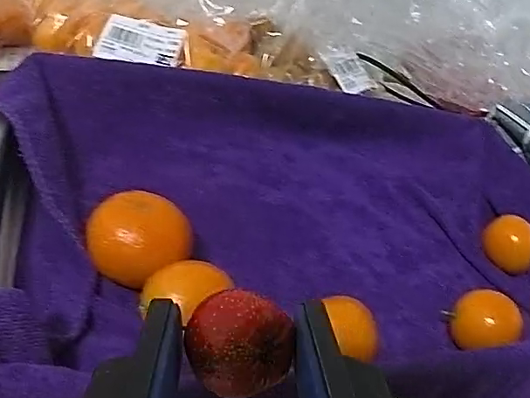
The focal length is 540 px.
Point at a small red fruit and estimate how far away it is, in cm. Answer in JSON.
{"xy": [237, 343], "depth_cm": 11.1}
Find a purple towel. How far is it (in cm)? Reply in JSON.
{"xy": [314, 192], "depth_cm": 29.9}
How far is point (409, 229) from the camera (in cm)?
29.3
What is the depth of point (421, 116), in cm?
36.2
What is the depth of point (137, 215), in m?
0.20
